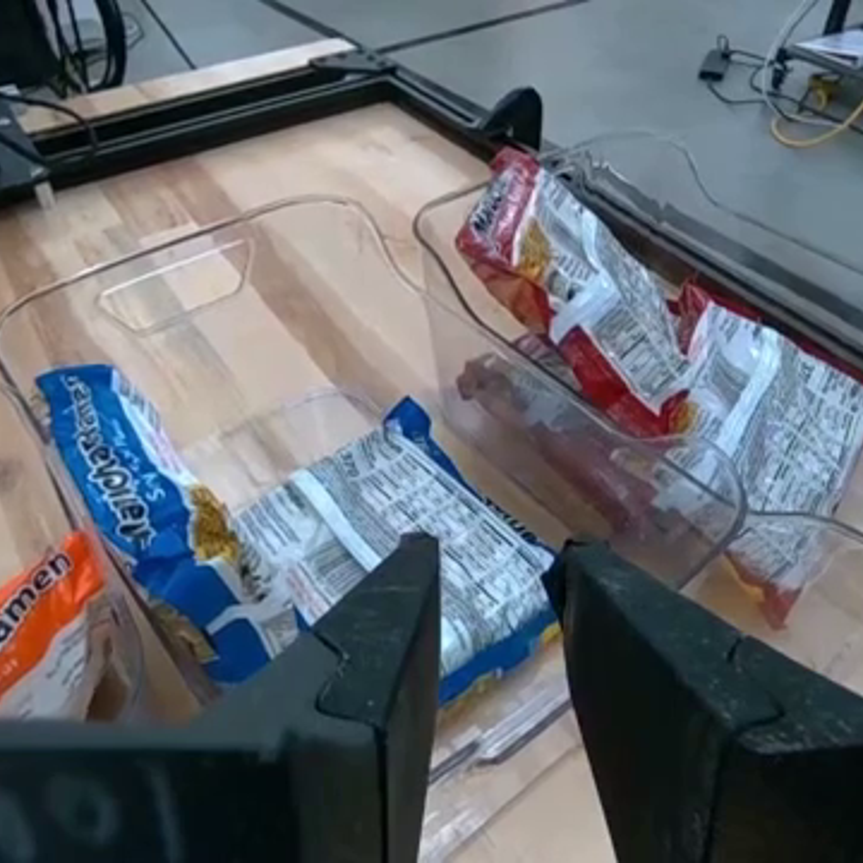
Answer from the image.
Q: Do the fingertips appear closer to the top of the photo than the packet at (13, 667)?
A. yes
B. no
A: A.
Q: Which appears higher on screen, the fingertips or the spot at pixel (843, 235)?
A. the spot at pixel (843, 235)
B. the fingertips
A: A.
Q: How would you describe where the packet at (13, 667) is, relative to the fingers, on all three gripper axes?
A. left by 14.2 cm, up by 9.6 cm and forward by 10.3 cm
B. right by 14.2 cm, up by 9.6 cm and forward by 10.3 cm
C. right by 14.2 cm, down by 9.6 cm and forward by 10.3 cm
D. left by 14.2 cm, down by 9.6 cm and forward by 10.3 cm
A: D.
